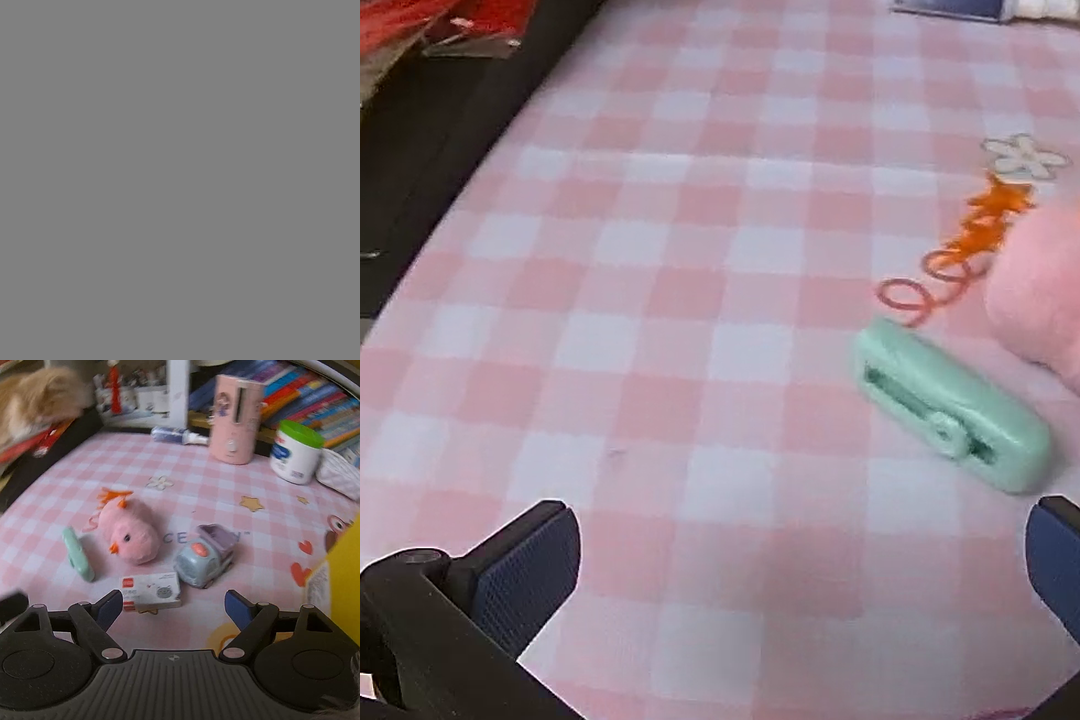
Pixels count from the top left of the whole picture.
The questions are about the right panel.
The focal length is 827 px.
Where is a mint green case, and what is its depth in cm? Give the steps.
Location: (951, 418)
Edges: (853, 344), (1050, 471)
Size in pixels = sqrt((1050 - 853)^2 + (471 - 344)^2) = 234 px
True size ≈ 7.2 cm
Depth = focal length * true size / size in pixels = 827 * 7.2 / 234 = 25.4 cm
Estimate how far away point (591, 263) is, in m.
0.314
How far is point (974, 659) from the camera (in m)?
0.204
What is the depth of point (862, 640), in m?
0.208
